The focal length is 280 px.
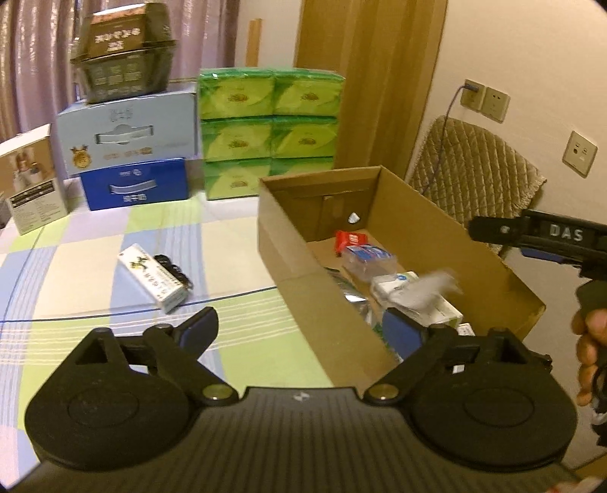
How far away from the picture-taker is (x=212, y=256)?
423mm

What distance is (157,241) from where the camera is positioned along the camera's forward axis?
432 mm

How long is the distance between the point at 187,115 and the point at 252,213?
220 millimetres

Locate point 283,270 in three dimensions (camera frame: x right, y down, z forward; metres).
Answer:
(-0.021, 0.034, 0.342)

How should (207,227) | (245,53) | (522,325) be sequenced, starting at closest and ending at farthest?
1. (522,325)
2. (207,227)
3. (245,53)

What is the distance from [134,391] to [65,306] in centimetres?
39.3

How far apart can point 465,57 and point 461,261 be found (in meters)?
0.738

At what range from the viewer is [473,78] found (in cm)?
63.7

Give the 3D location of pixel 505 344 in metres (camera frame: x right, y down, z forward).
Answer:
(0.071, 0.035, 0.074)

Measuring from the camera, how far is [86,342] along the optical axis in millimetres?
71

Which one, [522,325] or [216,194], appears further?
[216,194]

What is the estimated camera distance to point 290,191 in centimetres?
39.0

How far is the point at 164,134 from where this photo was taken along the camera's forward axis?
1.433 ft

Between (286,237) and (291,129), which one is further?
(291,129)

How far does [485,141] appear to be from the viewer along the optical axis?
0.628 m

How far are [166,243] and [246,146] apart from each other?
0.225 metres

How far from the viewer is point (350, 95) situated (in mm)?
726
